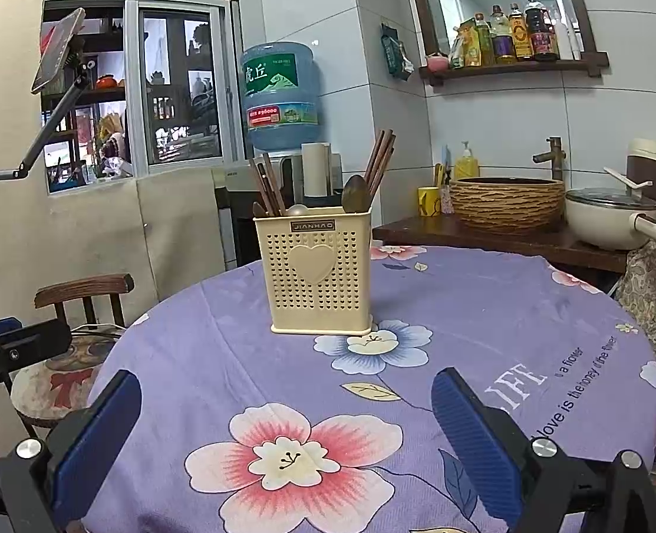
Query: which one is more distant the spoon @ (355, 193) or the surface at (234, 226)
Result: The surface at (234, 226), it's more distant.
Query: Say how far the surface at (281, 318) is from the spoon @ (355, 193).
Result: Approximately 18.9 centimetres.
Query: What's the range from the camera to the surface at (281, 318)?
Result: Roughly 47.6 centimetres.
